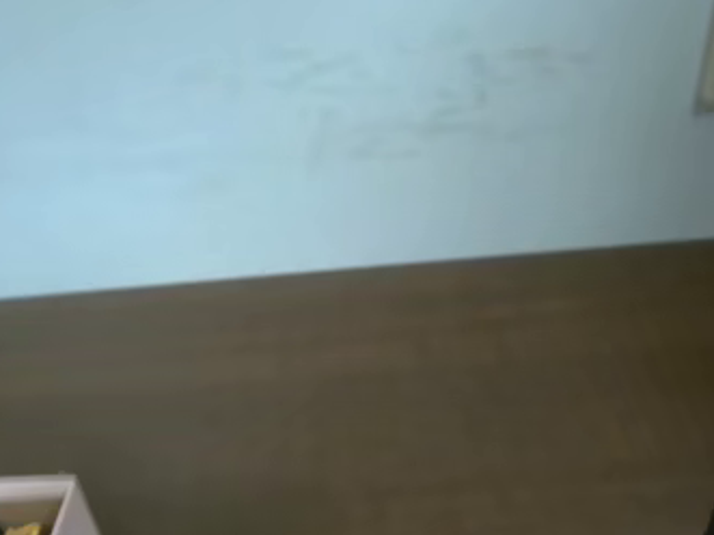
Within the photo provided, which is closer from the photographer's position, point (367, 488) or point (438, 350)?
point (367, 488)

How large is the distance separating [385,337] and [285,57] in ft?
0.784

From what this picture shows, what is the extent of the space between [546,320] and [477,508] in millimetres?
203

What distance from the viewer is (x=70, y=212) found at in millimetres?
621

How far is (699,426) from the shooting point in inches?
18.58

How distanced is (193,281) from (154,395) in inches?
6.26

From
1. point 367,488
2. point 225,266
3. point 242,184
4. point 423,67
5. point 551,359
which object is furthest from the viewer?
point 225,266

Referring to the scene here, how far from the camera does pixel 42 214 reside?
62.0 cm

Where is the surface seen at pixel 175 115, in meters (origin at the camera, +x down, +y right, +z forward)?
(-0.126, -0.152, 0.582)

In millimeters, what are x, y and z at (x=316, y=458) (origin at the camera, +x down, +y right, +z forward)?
(128, -28, 466)

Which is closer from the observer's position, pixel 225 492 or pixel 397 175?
pixel 225 492

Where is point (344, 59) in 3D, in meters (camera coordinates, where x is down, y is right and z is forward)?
(-0.166, -0.011, 0.566)

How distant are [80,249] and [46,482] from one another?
35.4 centimetres

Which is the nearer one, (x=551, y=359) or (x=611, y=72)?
(x=551, y=359)

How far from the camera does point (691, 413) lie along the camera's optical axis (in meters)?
0.482

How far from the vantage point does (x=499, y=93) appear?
58.9 cm

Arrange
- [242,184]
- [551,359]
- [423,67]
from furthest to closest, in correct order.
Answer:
[242,184] → [423,67] → [551,359]

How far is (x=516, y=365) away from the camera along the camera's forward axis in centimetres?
53.5

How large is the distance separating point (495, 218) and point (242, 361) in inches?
10.49

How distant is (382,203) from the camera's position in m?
0.637

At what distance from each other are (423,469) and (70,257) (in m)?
0.392

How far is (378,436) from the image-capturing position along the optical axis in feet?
1.570

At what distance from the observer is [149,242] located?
0.642 meters
